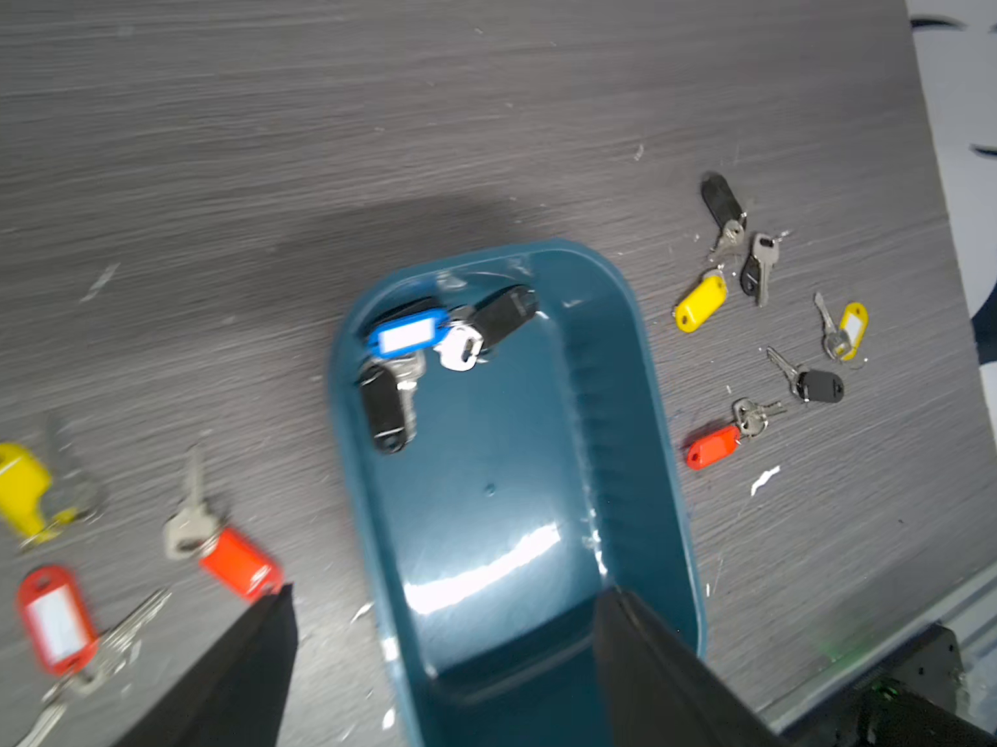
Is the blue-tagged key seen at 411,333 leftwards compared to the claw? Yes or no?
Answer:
Yes
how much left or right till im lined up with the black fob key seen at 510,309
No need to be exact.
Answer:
Right: 5 cm
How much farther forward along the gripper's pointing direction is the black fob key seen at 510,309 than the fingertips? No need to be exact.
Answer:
19 cm
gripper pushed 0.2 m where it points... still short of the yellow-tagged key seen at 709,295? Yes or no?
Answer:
Yes
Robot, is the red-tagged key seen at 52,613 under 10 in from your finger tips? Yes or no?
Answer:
Yes
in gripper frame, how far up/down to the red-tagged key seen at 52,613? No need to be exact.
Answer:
Down: 10 cm
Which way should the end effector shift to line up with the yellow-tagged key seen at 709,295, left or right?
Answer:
Right
